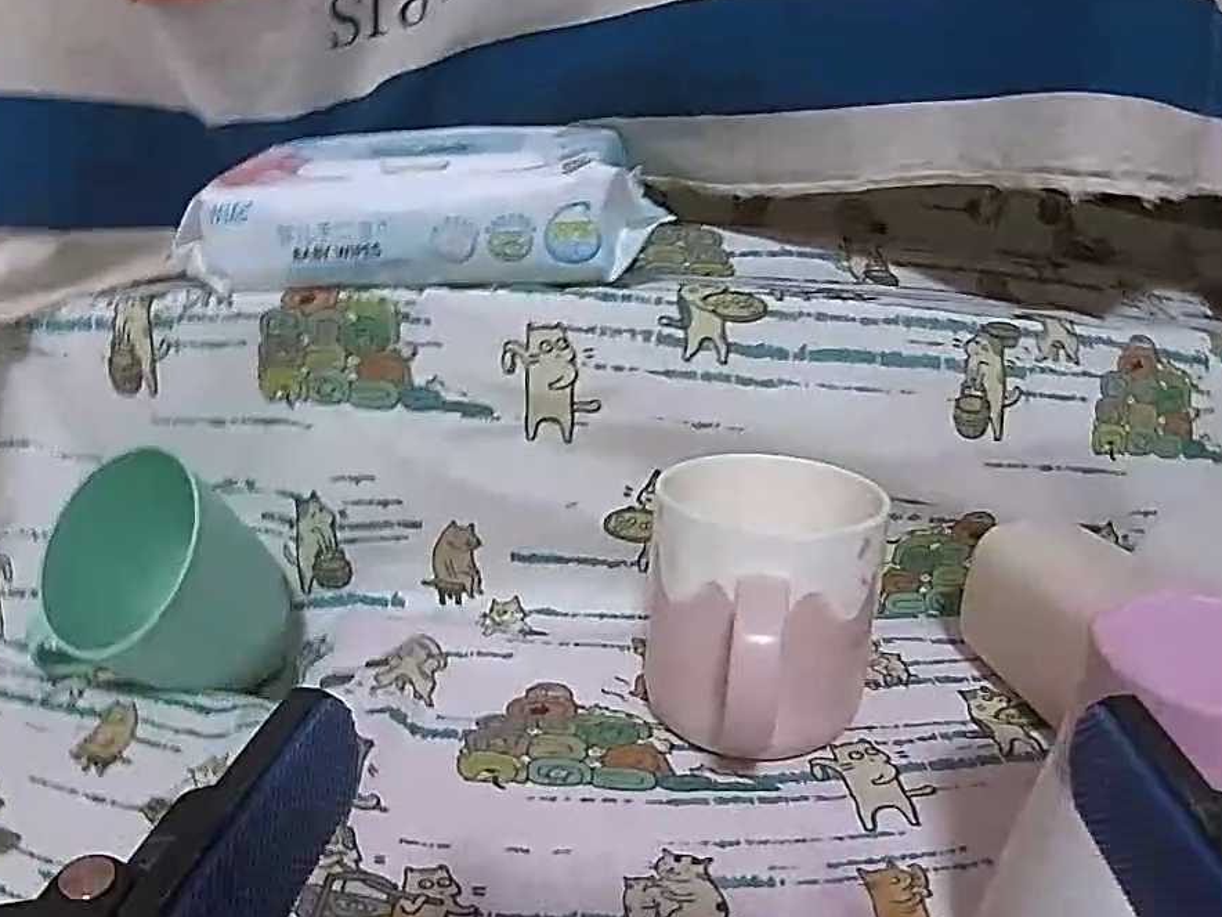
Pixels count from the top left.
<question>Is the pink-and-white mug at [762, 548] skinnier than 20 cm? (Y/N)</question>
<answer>Y.</answer>
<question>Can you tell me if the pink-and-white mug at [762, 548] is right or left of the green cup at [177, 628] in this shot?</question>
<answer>Right.</answer>
